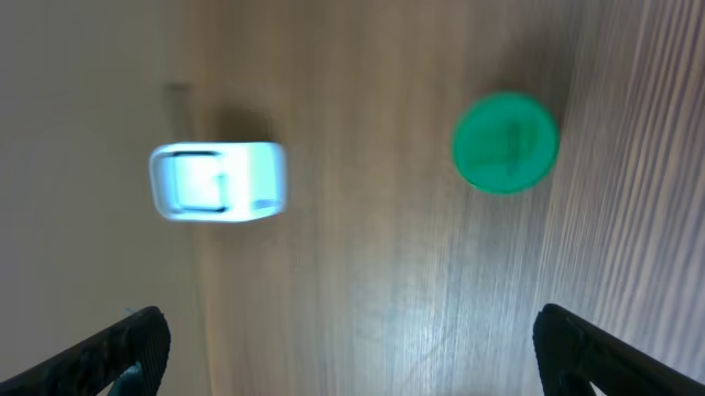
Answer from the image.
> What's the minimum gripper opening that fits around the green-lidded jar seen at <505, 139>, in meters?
0.065
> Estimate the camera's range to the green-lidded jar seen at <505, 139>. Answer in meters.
0.236
